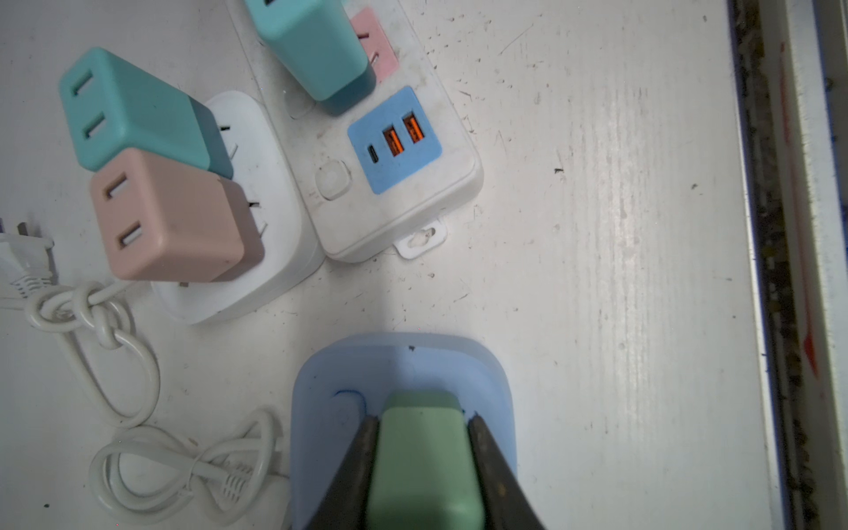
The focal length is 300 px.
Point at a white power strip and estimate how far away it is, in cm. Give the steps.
Position in the image: (363, 221)
Endpoints: (281, 144), (440, 81)
Span in pixels = sqrt((440 - 281)^2 + (144 - 81)^2) = 171 px
Physical span ≈ 7.8 cm
Depth = focal length * physical span / span in pixels = 300 * 7.8 / 171 = 13.7 cm
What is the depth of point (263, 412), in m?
0.172
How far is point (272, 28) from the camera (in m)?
0.091
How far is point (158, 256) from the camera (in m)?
0.100
